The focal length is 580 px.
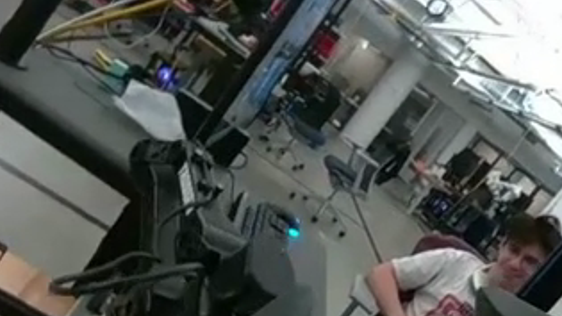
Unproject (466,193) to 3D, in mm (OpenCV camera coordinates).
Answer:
(1570, 300, 4742)

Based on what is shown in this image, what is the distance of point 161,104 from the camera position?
122.4 cm

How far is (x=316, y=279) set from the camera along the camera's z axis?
1300 millimetres

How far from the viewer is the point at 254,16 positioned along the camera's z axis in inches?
47.61

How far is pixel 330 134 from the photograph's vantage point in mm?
4983

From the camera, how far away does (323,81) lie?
5036mm

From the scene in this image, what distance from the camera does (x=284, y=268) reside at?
57.2cm

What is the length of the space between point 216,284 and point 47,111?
54.4 centimetres

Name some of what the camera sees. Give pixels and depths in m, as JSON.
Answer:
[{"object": "person", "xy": [439, 286], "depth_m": 1.855}]

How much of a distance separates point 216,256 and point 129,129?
0.581 m

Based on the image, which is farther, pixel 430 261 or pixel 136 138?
pixel 430 261

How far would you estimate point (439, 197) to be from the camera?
4.785 metres

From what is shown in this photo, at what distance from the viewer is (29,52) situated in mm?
1133

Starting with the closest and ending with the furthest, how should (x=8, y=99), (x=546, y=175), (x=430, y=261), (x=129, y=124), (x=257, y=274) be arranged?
(x=257, y=274) → (x=8, y=99) → (x=129, y=124) → (x=430, y=261) → (x=546, y=175)

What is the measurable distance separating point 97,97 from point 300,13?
46.5 cm

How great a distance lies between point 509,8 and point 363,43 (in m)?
1.248

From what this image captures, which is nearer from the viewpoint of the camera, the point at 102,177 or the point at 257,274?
the point at 257,274

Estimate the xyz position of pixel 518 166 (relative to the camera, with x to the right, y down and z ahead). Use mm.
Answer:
(2001, 71, 4697)
